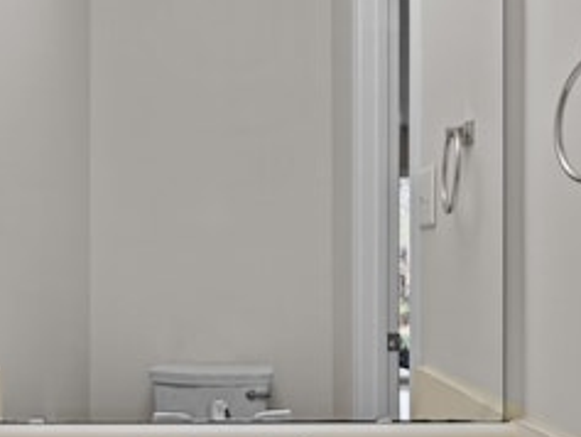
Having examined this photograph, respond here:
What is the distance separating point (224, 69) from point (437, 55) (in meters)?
0.30

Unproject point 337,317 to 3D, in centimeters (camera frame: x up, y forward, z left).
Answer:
(-14, 147, -6)

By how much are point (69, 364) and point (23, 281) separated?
0.14 m

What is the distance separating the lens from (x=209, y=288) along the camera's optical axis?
1.44 m

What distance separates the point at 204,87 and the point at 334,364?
16.4 inches

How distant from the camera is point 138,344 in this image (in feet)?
4.66

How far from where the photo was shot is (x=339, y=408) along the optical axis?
1422 millimetres

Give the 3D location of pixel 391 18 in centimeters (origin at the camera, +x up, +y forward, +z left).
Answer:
(27, 150, -14)

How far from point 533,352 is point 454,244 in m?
0.19

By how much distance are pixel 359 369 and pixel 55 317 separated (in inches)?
16.5

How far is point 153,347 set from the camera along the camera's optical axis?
1.42m

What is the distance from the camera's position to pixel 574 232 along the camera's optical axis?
123 centimetres

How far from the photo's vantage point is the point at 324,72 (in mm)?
1478

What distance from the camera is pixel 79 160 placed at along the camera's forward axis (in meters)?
1.45

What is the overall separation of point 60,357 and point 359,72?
565mm

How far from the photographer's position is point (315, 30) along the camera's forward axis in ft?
4.86

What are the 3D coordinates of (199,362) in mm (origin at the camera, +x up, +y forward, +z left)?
(-195, 1427, 123)

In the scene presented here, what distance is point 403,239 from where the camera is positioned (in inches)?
59.2
